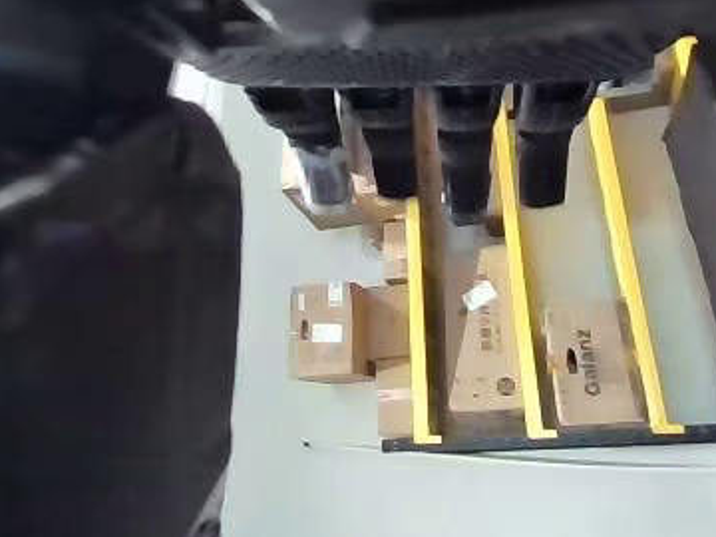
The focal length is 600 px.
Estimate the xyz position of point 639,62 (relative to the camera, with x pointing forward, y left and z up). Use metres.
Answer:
(0.069, -0.034, 0.024)

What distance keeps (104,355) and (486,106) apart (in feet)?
0.296

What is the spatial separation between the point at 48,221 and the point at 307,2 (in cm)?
3.0

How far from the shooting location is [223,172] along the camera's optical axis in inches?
2.74

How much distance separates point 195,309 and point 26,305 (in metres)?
0.019

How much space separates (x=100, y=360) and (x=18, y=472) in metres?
0.011

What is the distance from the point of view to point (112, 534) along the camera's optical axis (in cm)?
6.2

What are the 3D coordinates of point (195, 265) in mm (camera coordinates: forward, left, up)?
(66, 17, 0)

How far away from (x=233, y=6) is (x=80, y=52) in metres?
0.015

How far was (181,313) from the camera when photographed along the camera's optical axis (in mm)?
64

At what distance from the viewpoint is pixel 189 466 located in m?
0.069

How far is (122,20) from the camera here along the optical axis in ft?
0.185

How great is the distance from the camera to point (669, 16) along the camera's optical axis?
0.184 ft

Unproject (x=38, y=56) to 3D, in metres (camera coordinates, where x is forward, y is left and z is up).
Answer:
(0.055, 0.029, 0.019)

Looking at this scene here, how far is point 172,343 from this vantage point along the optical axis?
63mm

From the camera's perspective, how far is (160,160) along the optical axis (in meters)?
0.060

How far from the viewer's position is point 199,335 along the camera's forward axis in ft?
0.221
